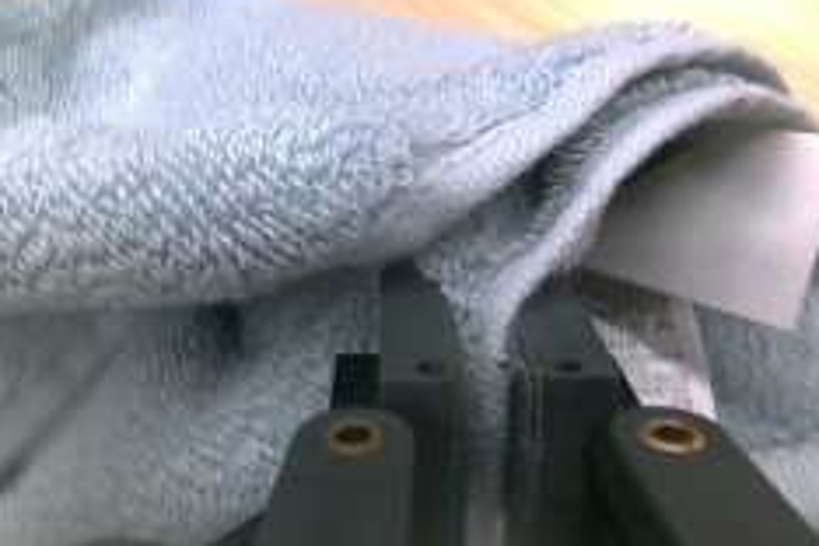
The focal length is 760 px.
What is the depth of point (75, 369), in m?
0.11
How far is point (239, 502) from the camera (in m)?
0.10
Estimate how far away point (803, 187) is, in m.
0.11
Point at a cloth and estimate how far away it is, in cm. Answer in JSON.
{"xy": [50, 187], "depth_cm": 9.1}
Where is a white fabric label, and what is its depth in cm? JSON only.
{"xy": [712, 236], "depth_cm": 12.1}
